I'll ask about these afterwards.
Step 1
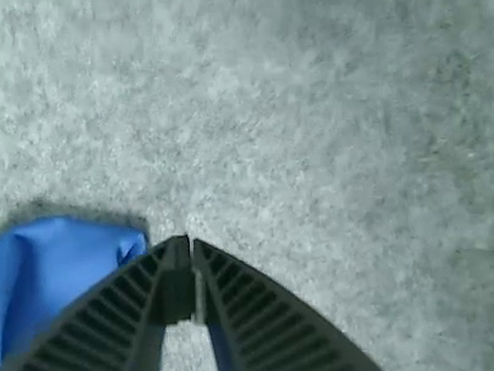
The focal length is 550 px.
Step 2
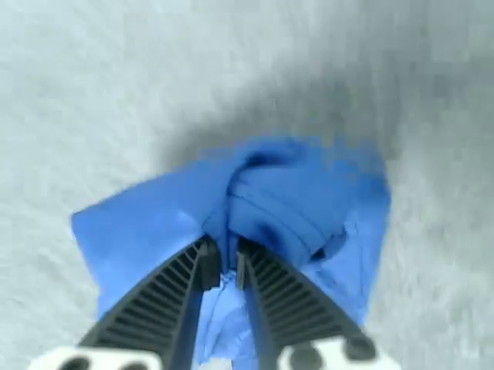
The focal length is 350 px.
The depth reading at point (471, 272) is twenty-one centimetres.
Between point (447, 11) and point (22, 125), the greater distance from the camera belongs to point (22, 125).
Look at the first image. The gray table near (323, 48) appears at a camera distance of twenty-three centimetres.
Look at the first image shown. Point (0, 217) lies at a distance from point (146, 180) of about seven centimetres.
